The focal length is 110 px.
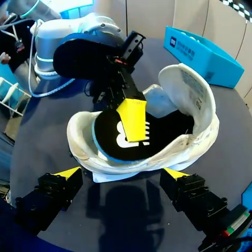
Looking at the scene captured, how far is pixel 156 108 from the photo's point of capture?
14.9 cm

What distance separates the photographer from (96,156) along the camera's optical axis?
0.109m

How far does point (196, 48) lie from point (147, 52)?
9.34 inches

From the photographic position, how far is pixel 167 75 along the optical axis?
3.94 inches

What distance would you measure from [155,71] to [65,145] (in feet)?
1.160

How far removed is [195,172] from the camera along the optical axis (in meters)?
0.179

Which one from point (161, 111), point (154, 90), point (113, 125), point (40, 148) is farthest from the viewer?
point (40, 148)

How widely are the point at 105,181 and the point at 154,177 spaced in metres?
0.088

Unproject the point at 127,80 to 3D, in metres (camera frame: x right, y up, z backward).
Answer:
(0.002, 0.051, -0.115)

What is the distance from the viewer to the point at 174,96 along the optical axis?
121 millimetres

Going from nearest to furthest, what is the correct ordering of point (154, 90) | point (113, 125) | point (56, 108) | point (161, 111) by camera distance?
point (113, 125), point (154, 90), point (161, 111), point (56, 108)

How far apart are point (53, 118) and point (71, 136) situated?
0.677ft

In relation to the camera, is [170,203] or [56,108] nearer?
[170,203]

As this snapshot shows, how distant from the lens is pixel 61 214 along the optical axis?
133 mm

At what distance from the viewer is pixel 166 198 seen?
15.8 centimetres

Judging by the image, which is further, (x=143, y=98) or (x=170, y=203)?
(x=170, y=203)

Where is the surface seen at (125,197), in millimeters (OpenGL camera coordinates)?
(1, -123, -162)

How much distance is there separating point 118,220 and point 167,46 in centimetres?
71.9

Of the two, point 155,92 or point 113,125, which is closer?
point 113,125

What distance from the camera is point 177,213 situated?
139mm

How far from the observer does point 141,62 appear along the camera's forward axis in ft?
1.240

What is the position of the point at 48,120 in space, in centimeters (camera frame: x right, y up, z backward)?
(-20.7, 1.6, -24.4)

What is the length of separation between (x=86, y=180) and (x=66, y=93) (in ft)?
0.843
